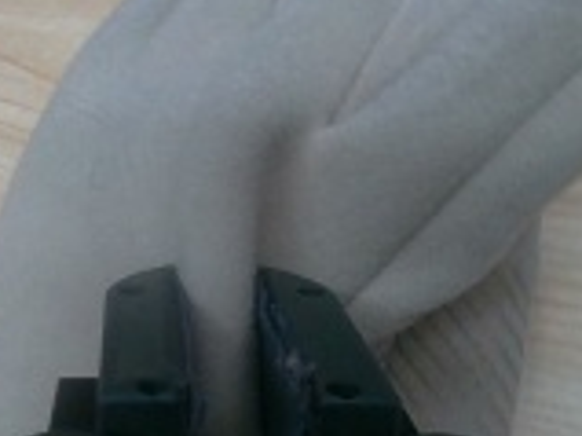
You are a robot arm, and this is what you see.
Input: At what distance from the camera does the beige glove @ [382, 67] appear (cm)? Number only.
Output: 13.6
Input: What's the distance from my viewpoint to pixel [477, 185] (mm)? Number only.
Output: 126
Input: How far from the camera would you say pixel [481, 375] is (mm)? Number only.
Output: 111
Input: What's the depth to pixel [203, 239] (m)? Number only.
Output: 0.119
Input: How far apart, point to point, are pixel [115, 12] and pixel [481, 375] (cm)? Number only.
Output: 10.7
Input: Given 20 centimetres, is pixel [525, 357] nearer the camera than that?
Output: Yes
